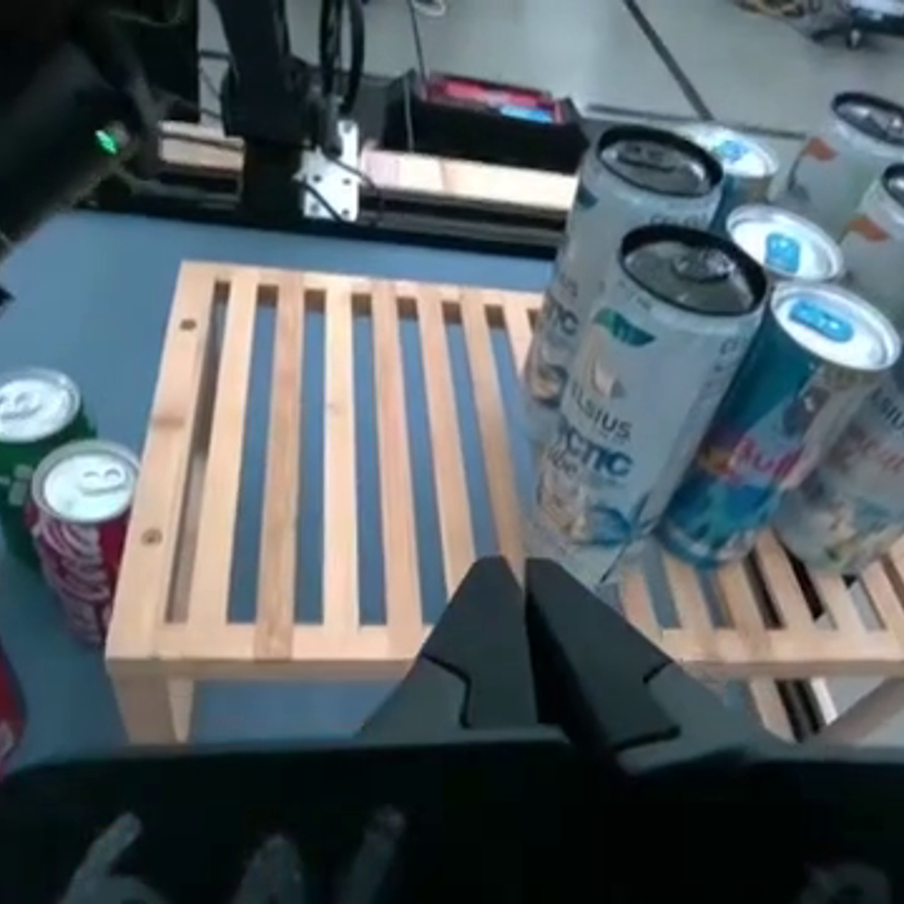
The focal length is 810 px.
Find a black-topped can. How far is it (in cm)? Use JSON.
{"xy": [679, 310], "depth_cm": 26.4}
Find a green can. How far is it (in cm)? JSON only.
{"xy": [26, 405], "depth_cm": 43.4}
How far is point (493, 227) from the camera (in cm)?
84.6
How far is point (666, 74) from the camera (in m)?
3.384
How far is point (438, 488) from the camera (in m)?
0.393
